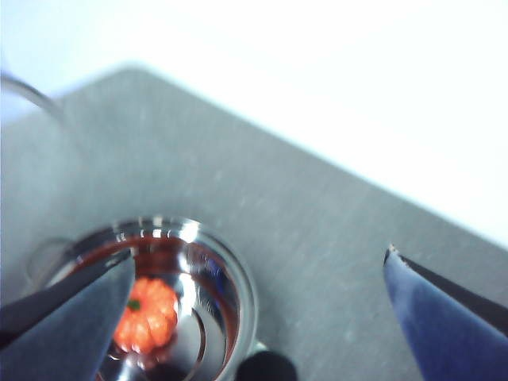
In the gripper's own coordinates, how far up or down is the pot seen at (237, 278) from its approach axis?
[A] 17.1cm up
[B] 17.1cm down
[B] 17.1cm down
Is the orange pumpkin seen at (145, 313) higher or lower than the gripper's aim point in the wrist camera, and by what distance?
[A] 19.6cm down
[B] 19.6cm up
[A] 19.6cm down
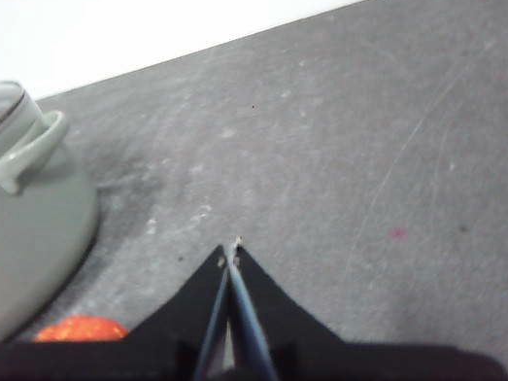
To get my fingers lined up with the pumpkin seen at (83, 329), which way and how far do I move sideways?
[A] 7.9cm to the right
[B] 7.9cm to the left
[B] 7.9cm to the left
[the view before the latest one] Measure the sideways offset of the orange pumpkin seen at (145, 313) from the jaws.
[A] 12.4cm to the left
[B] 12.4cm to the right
[A] 12.4cm to the left
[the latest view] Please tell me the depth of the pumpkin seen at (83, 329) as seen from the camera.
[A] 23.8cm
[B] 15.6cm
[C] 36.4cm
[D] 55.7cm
[A] 23.8cm
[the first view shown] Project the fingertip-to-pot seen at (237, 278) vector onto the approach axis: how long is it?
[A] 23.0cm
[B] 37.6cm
[A] 23.0cm
